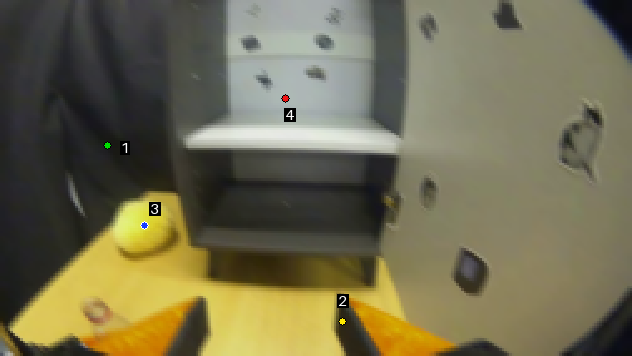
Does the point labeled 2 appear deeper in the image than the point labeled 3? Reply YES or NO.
NO
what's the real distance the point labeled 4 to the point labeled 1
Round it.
23 in
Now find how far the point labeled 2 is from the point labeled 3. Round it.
21 in
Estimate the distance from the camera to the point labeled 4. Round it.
23 in
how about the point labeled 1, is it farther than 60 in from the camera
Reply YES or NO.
NO
